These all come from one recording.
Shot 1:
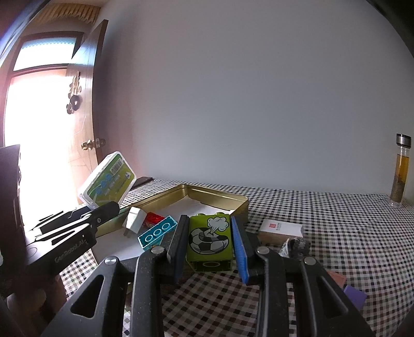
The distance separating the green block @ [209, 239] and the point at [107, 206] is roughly 12.3 centimetres.
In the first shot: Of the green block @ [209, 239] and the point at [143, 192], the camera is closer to the green block @ [209, 239].
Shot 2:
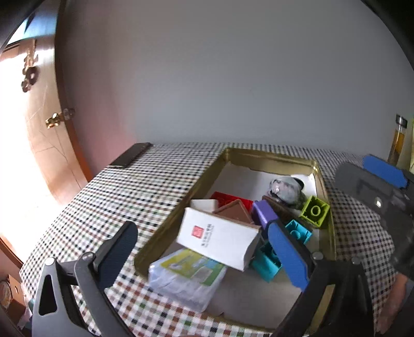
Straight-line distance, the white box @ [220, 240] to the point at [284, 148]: 38.6 centimetres.
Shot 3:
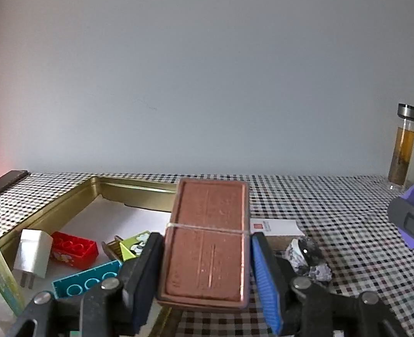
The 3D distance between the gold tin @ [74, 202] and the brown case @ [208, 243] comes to 26.7 centimetres.
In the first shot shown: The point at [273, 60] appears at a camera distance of 35.6 centimetres.
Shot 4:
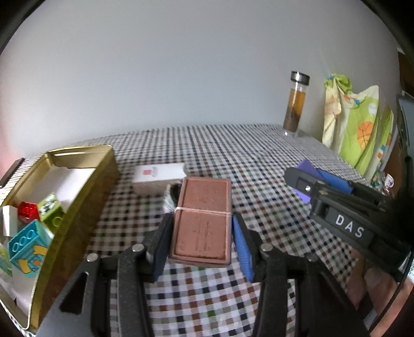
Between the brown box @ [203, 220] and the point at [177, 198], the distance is 5.8 centimetres.
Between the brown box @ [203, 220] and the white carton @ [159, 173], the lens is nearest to the brown box.
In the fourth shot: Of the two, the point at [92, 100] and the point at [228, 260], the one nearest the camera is the point at [228, 260].
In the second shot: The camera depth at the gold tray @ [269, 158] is 29.0 centimetres.
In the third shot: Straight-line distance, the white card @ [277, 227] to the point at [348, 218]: 15.9 centimetres.
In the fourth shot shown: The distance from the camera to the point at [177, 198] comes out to 16.1 centimetres.
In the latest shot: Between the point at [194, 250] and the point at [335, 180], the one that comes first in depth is the point at [194, 250].
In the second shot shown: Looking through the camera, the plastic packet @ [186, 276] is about 9.4 centimetres away.
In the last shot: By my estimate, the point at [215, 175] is 25.4 centimetres from the camera.
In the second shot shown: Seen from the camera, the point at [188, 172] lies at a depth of 34.9 centimetres.
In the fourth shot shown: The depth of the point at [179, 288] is 11.5 centimetres.
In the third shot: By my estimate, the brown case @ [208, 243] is 10.8 centimetres from the camera.
